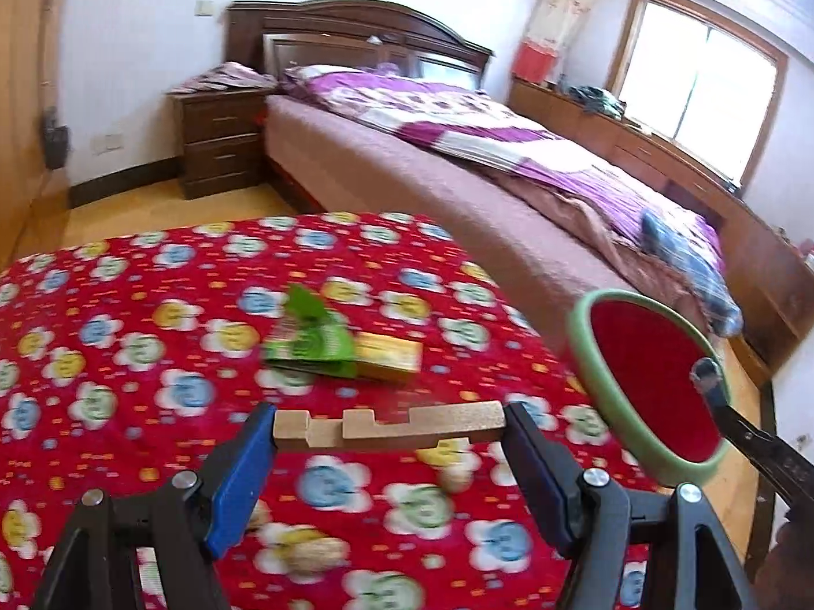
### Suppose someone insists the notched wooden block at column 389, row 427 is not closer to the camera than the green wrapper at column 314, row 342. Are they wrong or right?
wrong

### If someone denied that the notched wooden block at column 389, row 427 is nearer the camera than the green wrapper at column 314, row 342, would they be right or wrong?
wrong

